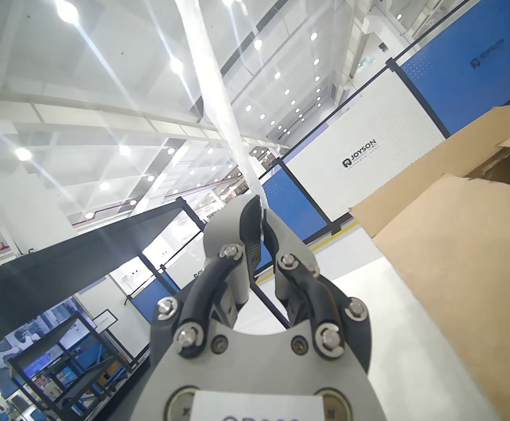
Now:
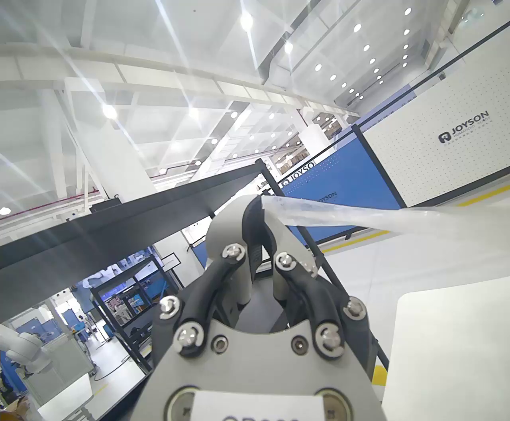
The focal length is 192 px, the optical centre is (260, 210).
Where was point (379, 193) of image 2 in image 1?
[307, 212]
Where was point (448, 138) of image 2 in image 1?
[350, 163]
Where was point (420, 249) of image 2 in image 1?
[345, 256]
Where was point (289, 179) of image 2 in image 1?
hidden
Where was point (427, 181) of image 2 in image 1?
[342, 198]
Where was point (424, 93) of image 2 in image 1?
[328, 129]
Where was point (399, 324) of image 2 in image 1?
hidden
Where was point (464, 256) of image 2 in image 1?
[378, 256]
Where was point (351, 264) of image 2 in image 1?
hidden
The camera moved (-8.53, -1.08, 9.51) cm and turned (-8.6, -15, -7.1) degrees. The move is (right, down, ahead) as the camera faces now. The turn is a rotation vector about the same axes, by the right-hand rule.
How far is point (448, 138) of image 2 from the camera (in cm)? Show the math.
Match in image 1: (350, 163)
Lens distortion: too large to triangulate
Depth: about 158.1 cm
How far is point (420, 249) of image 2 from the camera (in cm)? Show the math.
Match in image 1: (345, 256)
Lens distortion: too large to triangulate
Depth: about 146.3 cm
